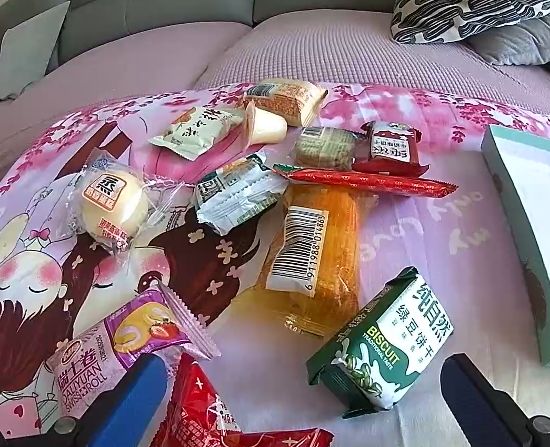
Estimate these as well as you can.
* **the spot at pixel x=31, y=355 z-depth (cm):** 17.5
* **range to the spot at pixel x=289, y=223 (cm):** 17.8
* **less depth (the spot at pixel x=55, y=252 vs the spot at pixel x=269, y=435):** spot at pixel x=269, y=435
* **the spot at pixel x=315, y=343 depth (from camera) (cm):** 17.0
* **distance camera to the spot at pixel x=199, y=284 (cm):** 20.6
